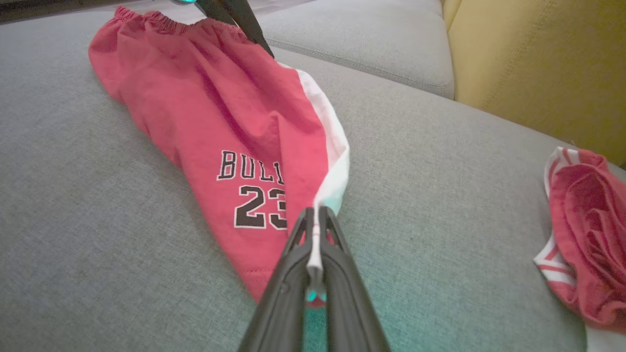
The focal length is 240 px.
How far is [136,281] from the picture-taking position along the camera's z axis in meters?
0.122

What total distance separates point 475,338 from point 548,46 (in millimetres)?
477

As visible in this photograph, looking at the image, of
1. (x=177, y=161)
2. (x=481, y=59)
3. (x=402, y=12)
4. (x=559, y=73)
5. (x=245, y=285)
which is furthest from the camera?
(x=402, y=12)

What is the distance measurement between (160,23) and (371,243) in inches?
10.94

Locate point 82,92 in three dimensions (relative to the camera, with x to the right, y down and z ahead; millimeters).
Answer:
(-209, -94, 209)

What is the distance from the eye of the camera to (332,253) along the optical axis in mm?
76

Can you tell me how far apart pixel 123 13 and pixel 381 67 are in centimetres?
44.7

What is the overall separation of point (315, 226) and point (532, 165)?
0.273 meters

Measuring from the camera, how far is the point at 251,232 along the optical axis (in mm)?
128

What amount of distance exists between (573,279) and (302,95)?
0.729ft

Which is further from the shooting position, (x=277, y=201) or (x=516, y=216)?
(x=516, y=216)

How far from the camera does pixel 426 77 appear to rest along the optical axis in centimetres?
51.4

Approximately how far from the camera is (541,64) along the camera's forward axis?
371 millimetres

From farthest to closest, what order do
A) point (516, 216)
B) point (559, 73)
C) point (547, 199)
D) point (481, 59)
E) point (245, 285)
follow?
point (481, 59) → point (559, 73) → point (547, 199) → point (516, 216) → point (245, 285)

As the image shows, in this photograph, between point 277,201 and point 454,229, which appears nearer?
point 277,201

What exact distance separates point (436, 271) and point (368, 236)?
0.145 ft

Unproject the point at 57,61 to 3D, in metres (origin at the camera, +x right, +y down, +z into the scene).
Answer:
(-0.274, -0.144, 0.241)

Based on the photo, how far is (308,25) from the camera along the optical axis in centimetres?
57.0

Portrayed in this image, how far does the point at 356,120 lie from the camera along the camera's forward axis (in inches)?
9.15

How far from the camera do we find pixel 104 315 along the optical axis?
0.113 meters

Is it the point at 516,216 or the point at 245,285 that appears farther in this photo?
the point at 516,216

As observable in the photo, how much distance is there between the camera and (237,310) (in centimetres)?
11.9

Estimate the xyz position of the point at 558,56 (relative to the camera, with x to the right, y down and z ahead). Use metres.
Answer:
(0.381, -0.217, 0.354)
